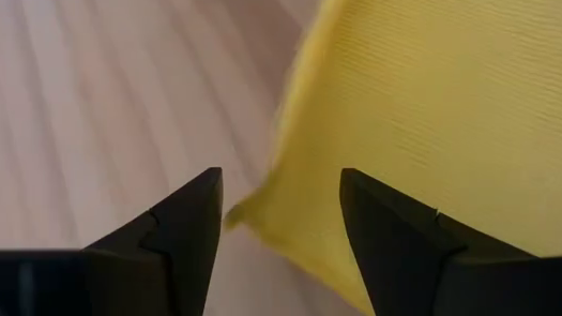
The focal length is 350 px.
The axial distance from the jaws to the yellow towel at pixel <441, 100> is 1.8 cm.
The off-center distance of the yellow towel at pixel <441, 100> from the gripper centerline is 5.3 cm to the right.
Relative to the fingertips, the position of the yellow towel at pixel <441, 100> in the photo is higher.
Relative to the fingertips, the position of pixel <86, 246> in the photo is lower.
